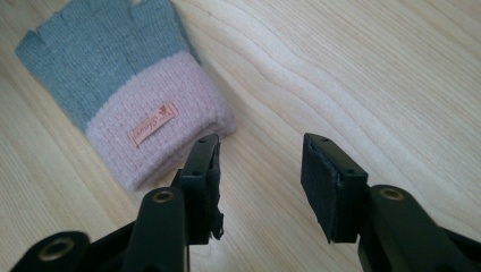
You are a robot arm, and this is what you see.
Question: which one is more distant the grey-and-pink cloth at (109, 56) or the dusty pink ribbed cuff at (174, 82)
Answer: the grey-and-pink cloth

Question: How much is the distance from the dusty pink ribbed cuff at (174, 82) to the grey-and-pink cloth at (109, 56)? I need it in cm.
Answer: 6.9 centimetres

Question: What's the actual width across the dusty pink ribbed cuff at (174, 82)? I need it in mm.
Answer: 78 millimetres

